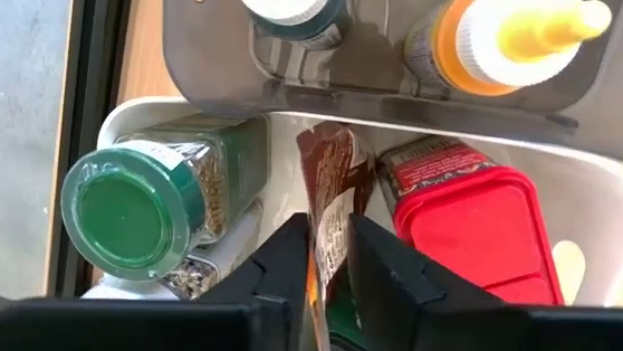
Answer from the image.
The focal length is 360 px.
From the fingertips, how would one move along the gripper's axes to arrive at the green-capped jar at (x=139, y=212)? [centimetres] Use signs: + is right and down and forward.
(-5.6, -0.5, 0.0)

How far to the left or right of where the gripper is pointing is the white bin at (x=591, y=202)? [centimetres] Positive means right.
10.1

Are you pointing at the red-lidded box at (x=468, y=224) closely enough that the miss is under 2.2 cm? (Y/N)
N

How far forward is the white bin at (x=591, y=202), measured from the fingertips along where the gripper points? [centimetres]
2.4

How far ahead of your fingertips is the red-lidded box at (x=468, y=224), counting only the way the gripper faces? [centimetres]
1.0

